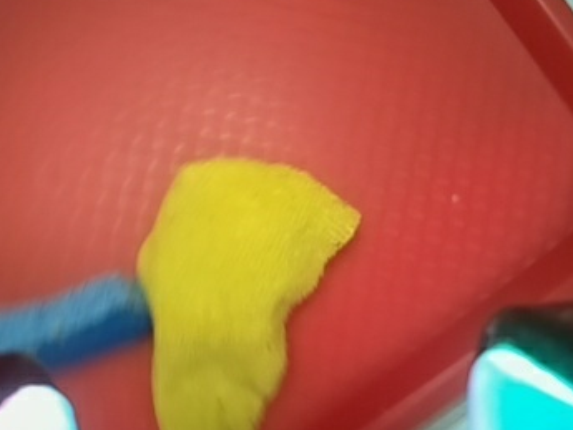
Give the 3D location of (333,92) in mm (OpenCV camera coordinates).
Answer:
(18, -49, 217)

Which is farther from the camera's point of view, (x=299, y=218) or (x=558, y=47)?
(x=558, y=47)

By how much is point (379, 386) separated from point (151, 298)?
0.291ft

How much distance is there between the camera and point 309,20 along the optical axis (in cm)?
22.0

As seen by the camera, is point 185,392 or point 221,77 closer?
point 185,392

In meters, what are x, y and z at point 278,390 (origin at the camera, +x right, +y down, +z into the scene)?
(-0.003, 0.065, 0.204)

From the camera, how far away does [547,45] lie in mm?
216

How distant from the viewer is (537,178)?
0.22 meters

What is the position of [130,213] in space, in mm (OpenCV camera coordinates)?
(-60, -1, 209)

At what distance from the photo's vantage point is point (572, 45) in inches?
8.29

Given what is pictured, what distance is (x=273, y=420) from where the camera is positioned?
0.20 m

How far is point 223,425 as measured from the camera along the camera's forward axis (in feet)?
0.63

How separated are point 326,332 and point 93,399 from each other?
3.52 inches

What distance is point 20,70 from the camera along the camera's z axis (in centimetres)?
21.3

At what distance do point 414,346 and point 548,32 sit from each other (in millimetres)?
135

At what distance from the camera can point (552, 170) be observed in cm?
21.8

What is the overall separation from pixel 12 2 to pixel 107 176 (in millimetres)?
85

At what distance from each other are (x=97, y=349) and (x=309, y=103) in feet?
0.40

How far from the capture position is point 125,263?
20.7cm

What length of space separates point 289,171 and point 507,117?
0.10 metres
